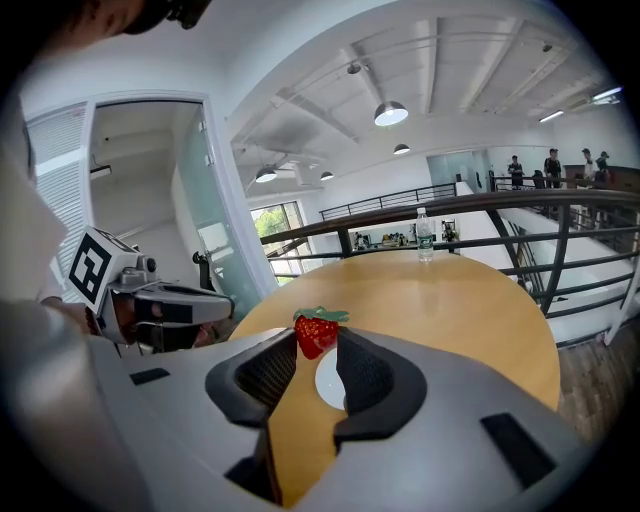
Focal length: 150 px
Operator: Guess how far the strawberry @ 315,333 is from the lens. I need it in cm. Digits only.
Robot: 10.2
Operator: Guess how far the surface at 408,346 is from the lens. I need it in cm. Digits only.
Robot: 6.6
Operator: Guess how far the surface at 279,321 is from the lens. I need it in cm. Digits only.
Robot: 49.4
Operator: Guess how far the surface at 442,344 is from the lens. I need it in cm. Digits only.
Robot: 23.9
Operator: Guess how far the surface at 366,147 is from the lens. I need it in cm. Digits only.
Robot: 498.4
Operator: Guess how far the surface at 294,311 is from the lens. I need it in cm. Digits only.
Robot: 52.8
